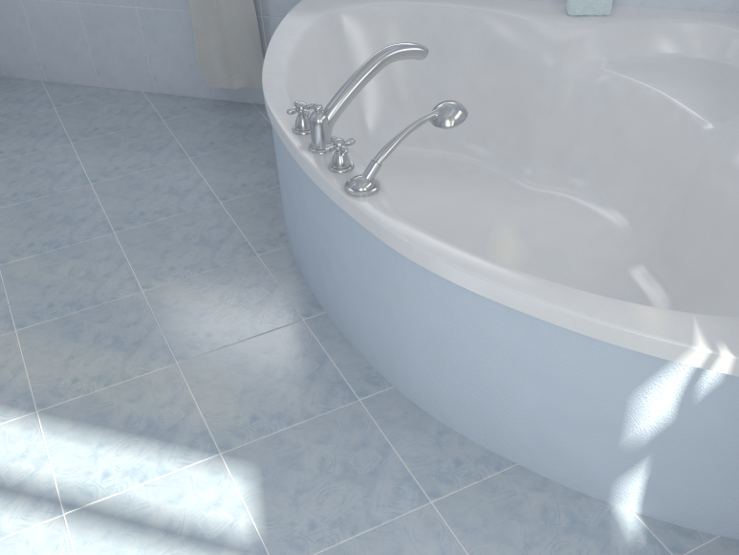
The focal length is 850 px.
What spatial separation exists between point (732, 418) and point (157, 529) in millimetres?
1095

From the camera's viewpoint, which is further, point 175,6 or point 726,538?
point 175,6

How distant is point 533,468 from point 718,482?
0.37m

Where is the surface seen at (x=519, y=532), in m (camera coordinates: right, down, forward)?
(0.29, 0.49, 1.61)

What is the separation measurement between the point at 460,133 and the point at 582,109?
42cm

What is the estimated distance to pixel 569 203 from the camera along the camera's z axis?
2.51 metres

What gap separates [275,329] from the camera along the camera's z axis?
2.15 metres

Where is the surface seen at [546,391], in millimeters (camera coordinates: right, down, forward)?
(334, 216, 1589)

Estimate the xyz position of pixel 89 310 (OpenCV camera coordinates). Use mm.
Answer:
(-741, 88, 2253)

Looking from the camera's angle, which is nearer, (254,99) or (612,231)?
(612,231)

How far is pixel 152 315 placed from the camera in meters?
2.22

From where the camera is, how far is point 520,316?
153 cm

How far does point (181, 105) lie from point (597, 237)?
1.70 metres

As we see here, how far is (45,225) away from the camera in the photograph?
261cm

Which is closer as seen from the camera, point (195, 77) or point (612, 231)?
point (612, 231)

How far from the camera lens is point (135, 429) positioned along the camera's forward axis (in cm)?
189

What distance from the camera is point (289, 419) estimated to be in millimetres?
1890

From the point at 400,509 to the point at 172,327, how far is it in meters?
0.83

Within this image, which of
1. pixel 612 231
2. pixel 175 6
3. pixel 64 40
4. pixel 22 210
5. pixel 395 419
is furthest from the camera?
pixel 64 40

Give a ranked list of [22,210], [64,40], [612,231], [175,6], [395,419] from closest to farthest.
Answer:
[395,419] < [612,231] < [22,210] < [175,6] < [64,40]

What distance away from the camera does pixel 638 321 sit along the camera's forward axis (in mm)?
1407

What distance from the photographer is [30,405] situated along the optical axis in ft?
6.47

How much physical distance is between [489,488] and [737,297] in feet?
2.28
